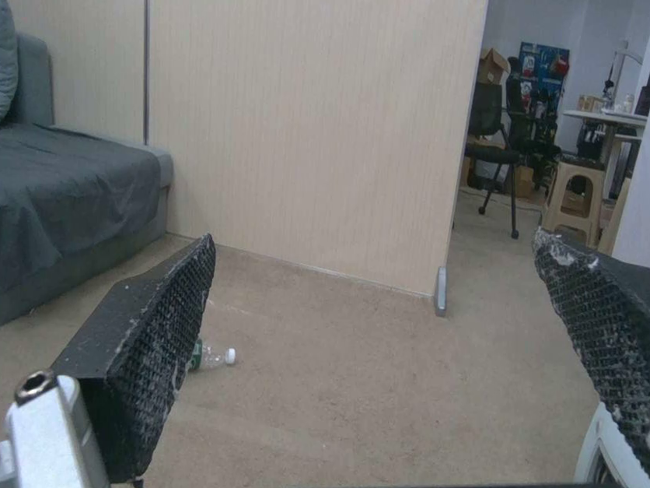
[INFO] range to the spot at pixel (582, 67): 4.7 m.
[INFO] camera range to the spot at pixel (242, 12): 1.3 m.
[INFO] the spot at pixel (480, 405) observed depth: 1.0 m.
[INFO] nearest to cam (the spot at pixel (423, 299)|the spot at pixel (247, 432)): The spot at pixel (247, 432).
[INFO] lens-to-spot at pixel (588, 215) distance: 2.3 m.
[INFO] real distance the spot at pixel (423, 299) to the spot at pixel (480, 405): 0.5 m.
